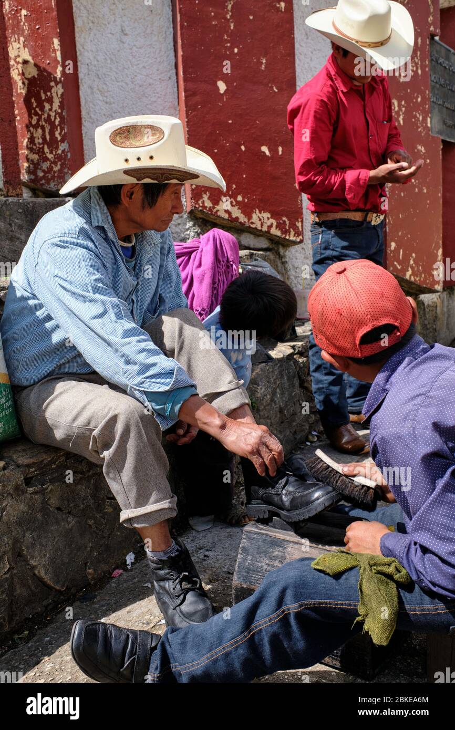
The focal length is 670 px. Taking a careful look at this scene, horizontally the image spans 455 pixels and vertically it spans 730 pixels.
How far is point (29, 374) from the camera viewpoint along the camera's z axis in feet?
7.55

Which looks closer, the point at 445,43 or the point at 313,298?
the point at 313,298

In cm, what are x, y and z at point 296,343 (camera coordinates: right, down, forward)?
(41, -13, 399)

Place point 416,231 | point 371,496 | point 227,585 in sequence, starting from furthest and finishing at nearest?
point 416,231
point 227,585
point 371,496

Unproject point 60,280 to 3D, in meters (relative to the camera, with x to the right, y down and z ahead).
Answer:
(-0.54, -0.27, 2.16)

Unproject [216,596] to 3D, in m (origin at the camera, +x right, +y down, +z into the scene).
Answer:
(-0.04, 0.82, 2.36)

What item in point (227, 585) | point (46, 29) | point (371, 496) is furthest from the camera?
point (46, 29)

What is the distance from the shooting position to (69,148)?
3.92 m

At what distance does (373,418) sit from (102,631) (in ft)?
3.07

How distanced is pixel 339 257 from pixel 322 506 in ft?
5.29

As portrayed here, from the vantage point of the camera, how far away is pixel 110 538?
8.29 ft

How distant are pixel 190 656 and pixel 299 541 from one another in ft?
1.74

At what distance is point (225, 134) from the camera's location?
4.12m

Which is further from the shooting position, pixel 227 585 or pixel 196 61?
pixel 196 61

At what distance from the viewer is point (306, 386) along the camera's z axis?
3.96 metres

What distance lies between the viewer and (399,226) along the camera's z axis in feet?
17.7

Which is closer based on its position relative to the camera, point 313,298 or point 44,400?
point 313,298

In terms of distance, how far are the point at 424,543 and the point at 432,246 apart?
4.94m

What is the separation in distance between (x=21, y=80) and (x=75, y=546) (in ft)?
9.09

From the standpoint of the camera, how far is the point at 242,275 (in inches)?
110

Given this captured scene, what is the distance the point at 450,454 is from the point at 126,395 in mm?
1067

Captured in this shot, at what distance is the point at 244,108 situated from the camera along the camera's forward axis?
416 cm

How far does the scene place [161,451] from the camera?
2.09m
